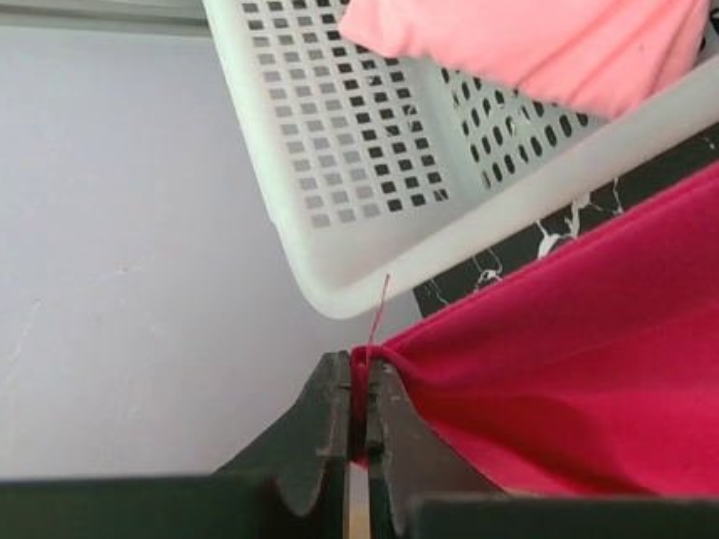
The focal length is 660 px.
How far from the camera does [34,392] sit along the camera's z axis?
13.03 inches

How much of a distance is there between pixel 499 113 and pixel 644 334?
19.0 cm

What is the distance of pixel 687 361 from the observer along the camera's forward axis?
0.554ft

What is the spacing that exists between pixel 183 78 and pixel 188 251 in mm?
121

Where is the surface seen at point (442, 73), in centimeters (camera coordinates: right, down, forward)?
(4.5, -10.7, 35.9)

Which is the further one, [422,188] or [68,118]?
[68,118]

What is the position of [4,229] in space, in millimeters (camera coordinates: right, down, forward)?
(-188, -21, 348)

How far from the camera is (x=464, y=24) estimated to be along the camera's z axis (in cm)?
29.8

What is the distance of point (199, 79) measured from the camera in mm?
440

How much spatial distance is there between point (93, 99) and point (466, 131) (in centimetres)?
22.3

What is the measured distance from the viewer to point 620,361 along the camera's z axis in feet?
0.57

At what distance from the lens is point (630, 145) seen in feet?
0.56

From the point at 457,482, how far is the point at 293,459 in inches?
0.88

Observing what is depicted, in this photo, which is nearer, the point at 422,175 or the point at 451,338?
the point at 451,338

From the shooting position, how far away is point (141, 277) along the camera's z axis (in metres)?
0.38

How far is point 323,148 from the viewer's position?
0.34 meters

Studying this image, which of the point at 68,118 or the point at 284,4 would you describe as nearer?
the point at 284,4
